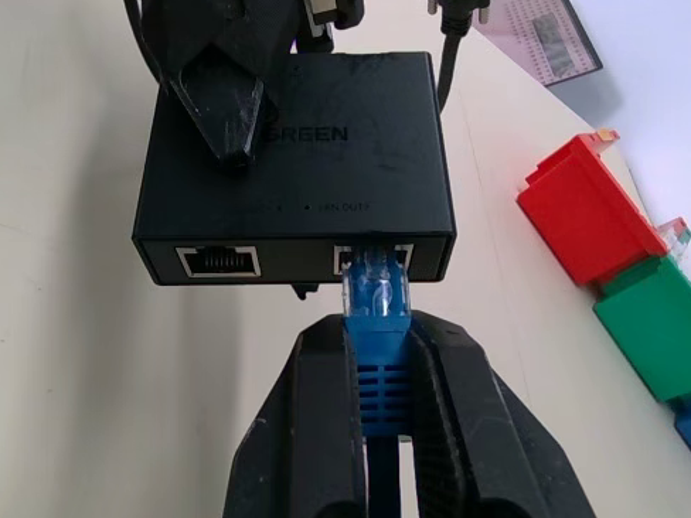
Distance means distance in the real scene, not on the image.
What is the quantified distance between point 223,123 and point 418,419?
0.071m

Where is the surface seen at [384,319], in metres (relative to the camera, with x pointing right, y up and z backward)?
(0.007, -0.010, -0.095)

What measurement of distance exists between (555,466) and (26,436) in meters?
0.148

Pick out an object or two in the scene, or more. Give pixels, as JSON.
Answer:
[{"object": "blue Ethernet cable", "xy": [378, 293]}]

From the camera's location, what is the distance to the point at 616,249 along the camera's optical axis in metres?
0.505

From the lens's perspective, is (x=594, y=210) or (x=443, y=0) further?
(x=594, y=210)

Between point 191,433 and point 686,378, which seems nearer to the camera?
point 191,433

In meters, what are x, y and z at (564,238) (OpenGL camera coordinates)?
(0.204, 0.019, -0.530)

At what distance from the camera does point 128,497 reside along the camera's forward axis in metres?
0.163

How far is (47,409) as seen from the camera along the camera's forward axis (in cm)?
16.1

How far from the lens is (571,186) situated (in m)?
0.508

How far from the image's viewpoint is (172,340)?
7.91 inches

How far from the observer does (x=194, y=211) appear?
0.106 m

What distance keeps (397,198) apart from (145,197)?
0.048m

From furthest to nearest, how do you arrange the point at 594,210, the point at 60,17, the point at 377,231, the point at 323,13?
the point at 594,210 → the point at 60,17 → the point at 323,13 → the point at 377,231

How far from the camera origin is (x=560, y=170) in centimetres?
50.5

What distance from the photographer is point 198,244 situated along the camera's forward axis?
107mm

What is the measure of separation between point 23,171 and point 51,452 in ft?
0.344
